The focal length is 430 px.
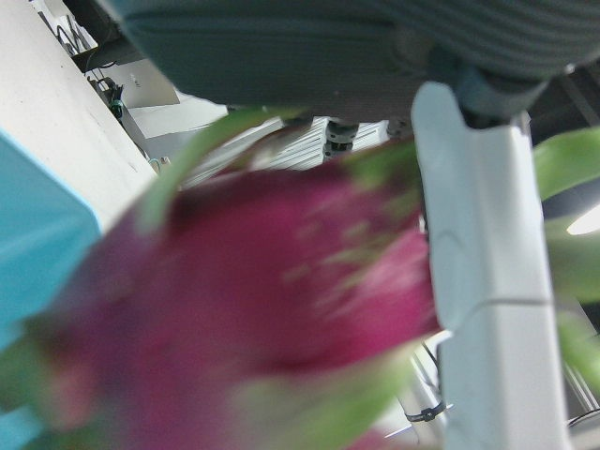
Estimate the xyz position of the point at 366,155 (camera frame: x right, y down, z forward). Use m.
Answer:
(0.018, -0.019, 0.119)

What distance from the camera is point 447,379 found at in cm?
8.0

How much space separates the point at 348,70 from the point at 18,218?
0.266 m

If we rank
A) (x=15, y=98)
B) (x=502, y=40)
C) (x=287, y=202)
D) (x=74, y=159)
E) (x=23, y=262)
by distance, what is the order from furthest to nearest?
1. (x=74, y=159)
2. (x=15, y=98)
3. (x=23, y=262)
4. (x=287, y=202)
5. (x=502, y=40)

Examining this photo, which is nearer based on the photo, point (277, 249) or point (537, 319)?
point (537, 319)

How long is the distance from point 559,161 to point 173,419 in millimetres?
133

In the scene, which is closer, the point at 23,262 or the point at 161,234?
the point at 161,234

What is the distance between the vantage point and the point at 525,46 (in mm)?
64

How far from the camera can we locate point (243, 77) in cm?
8.9

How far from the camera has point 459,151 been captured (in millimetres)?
74

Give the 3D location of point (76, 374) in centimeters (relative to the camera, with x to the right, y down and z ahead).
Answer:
(-6.2, 4.2, 11.9)

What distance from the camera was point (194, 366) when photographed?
11.1cm

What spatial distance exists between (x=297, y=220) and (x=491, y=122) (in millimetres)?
53

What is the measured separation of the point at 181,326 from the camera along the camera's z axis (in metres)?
0.111

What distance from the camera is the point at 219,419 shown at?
0.115m

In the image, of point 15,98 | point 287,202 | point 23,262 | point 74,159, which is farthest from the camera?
point 74,159

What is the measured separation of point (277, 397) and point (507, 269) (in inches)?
2.75

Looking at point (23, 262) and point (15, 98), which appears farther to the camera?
point (15, 98)

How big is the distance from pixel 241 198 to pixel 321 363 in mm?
47

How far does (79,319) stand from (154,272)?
26mm

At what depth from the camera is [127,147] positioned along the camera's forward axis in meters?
1.024

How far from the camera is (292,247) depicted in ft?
0.371

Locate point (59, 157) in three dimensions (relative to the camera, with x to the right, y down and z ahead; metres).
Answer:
(-0.324, -0.087, 0.580)
